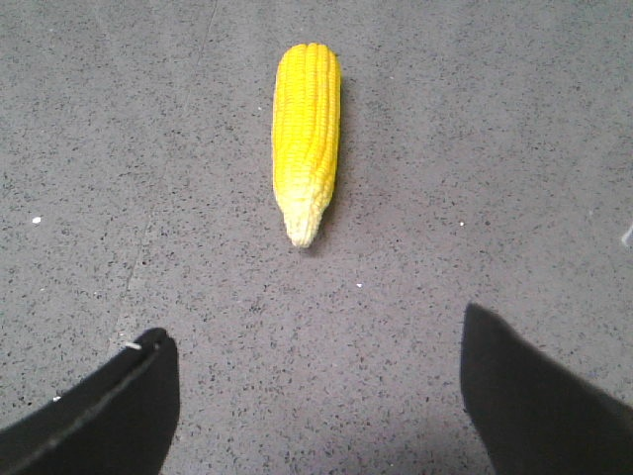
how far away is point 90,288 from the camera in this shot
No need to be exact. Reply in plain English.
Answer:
The distance from the camera to point 90,288 is 0.31 m.
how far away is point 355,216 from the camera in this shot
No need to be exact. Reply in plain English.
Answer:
The distance from the camera to point 355,216 is 0.34 m.
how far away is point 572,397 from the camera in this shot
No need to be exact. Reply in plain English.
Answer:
The distance from the camera to point 572,397 is 0.08 m.
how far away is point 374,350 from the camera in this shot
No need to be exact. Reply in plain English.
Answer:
The distance from the camera to point 374,350 is 0.29 m.
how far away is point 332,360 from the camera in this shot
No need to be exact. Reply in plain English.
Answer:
The distance from the camera to point 332,360 is 0.28 m.
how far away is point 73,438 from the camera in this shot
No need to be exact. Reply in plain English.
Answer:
The distance from the camera to point 73,438 is 0.07 m.
